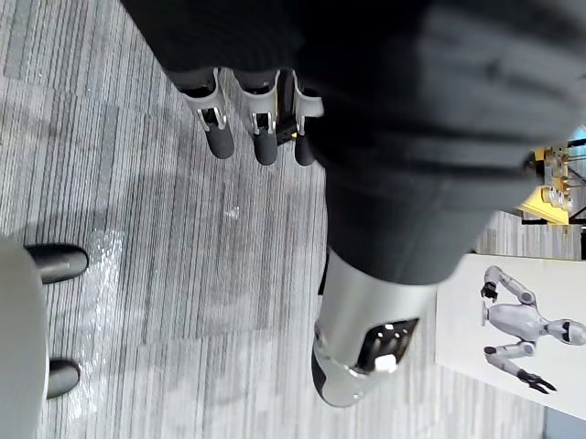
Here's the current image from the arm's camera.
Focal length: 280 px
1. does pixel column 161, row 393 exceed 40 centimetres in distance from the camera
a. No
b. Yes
b
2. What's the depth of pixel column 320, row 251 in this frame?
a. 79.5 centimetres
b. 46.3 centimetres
a
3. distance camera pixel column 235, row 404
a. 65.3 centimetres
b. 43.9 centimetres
a
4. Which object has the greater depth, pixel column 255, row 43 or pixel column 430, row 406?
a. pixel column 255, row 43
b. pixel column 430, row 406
b
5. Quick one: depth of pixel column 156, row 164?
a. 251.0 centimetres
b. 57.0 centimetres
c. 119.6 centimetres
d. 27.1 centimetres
b
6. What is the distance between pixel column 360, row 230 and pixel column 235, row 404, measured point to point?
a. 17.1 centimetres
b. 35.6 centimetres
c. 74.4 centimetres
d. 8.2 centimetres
c
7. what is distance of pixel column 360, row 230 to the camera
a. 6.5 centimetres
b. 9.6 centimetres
a
